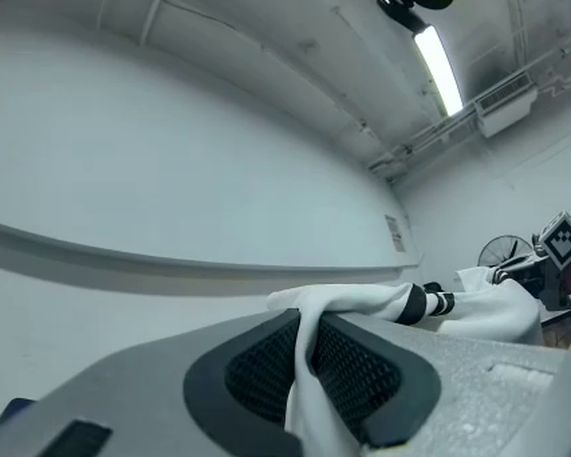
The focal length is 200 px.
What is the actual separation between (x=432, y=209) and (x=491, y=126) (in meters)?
1.66

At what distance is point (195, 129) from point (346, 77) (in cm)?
173.6

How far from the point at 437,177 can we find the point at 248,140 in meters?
3.23

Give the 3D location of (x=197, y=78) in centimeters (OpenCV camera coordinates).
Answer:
(-77.0, -122.6, 137.2)

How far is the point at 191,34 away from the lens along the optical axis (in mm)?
1155

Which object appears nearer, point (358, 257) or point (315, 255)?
point (315, 255)

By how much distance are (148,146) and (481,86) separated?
13.225 ft

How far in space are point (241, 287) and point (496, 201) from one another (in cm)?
361.5

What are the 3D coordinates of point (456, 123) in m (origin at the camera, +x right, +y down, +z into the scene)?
(2.509, -1.504, 2.123)

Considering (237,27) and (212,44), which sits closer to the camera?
(237,27)

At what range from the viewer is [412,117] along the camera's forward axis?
2295 mm

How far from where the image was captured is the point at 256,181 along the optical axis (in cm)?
141.7

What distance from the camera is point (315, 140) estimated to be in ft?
7.21

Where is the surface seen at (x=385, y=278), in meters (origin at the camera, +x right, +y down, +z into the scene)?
(1.219, 0.640, 2.314)

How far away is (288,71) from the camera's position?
147.3 centimetres

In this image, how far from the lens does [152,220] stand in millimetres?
914

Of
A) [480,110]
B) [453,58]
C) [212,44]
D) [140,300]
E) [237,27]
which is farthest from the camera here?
[480,110]

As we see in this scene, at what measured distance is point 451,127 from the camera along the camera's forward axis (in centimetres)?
219.5

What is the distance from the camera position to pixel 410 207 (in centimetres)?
320.9

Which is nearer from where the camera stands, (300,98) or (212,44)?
(212,44)

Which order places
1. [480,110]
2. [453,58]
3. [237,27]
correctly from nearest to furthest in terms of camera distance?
[237,27], [453,58], [480,110]

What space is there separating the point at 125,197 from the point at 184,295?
56.9 cm

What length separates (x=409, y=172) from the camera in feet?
10.70
